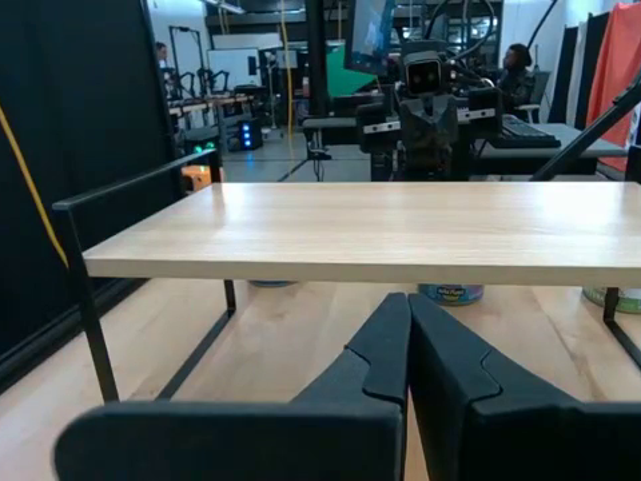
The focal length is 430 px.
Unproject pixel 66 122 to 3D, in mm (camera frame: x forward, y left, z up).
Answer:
(1659, 915, 428)

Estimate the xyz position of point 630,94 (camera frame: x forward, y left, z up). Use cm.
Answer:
(62.3, -48.3, 22.9)

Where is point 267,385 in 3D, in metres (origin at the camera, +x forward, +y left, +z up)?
(0.380, 0.045, -0.126)

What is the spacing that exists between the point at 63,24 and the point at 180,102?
5.894 feet

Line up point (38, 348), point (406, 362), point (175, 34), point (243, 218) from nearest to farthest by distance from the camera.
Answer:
point (406, 362), point (243, 218), point (38, 348), point (175, 34)

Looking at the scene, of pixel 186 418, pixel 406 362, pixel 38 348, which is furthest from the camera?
pixel 38 348

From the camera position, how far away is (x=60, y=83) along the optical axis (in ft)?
5.315

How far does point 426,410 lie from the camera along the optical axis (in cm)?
8.3

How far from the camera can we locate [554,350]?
1.248ft

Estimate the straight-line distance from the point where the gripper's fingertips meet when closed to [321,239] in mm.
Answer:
177

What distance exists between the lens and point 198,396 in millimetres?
378

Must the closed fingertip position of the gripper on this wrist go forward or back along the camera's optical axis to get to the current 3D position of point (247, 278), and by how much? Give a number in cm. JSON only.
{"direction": "forward", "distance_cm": 15.5}

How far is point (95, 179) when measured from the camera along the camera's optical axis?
1767mm

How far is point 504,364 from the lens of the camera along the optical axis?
66mm

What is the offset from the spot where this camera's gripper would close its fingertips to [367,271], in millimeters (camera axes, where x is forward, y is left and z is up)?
(138, -6, 2)

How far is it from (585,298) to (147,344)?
18.62 inches

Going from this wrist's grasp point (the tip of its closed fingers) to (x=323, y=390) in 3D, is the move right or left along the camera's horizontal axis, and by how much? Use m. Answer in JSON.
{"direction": "left", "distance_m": 0.021}

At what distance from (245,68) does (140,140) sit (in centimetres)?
219.2

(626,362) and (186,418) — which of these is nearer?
(186,418)

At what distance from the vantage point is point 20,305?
1745mm

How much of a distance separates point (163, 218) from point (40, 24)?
1613 millimetres

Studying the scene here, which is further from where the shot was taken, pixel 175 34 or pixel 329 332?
pixel 175 34

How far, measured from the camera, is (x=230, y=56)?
3.705m

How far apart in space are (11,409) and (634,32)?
160.85 inches

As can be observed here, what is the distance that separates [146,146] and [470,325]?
174.9cm

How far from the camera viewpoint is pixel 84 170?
1.735 meters

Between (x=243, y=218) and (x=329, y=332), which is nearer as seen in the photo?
(x=243, y=218)
